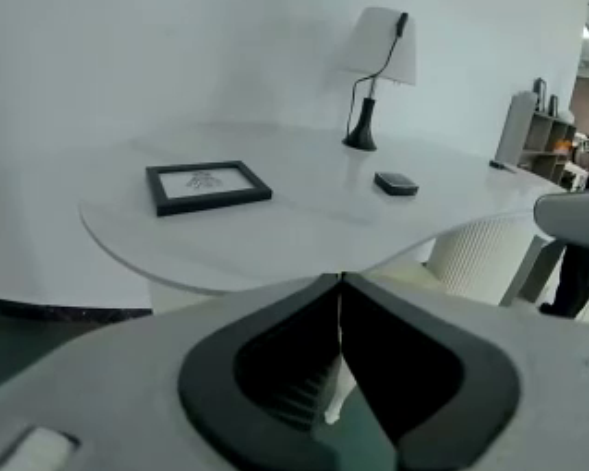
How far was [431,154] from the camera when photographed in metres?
0.78

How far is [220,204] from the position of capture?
0.37 metres

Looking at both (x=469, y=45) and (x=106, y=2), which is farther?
(x=469, y=45)

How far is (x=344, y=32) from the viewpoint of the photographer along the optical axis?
2.142ft

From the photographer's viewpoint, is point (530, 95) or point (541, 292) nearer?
point (530, 95)

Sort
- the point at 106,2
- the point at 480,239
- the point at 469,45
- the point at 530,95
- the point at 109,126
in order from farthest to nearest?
the point at 530,95, the point at 469,45, the point at 480,239, the point at 109,126, the point at 106,2

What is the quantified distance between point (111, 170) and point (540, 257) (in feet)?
7.55

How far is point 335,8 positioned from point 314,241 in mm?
695

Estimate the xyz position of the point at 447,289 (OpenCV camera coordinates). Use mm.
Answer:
(472, 194, 834)

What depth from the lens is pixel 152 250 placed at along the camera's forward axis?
0.28 m

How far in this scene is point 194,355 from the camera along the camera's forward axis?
66 mm

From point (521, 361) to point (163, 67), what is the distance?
78.8cm

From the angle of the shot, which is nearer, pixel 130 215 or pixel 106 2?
pixel 130 215

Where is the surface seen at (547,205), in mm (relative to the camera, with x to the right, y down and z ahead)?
(132, -6, 114)

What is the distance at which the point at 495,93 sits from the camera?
982mm

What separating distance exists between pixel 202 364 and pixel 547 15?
1.98 meters

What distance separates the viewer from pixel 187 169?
41.8 centimetres

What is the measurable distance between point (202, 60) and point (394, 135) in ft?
2.27

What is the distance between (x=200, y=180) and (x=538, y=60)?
5.886 ft

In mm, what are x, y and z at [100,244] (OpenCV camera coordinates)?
(-199, 20, 277)

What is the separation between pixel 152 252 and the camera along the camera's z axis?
28.2 centimetres

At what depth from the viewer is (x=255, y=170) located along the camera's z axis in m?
0.48

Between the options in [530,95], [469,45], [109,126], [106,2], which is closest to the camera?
[106,2]
